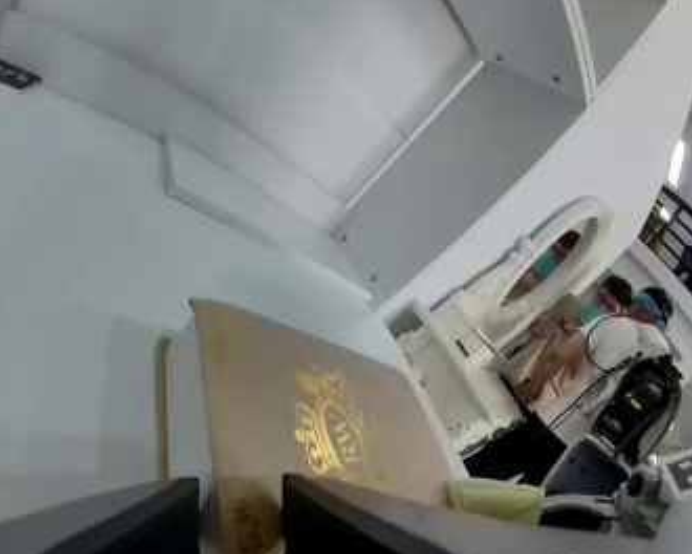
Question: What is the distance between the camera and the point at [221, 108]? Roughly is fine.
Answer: 47 centimetres.

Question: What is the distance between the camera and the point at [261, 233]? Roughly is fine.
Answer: 40 centimetres.

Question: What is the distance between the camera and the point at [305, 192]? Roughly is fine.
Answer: 63 centimetres.

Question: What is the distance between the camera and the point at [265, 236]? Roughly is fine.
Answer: 41 centimetres.

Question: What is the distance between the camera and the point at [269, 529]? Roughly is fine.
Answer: 9 centimetres.

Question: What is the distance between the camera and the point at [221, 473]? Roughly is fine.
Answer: 9 centimetres.

